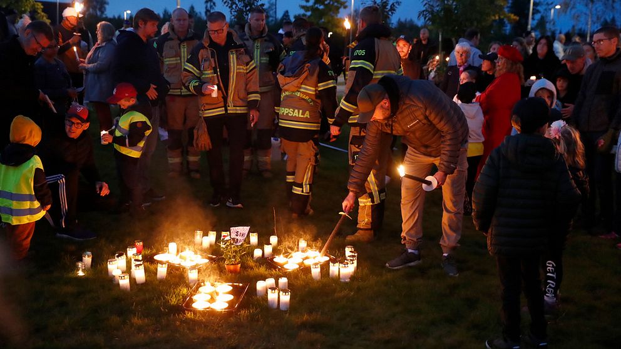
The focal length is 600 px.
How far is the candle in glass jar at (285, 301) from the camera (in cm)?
542.6
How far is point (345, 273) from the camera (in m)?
6.117
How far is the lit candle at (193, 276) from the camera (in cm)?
591.8
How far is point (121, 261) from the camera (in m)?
6.129
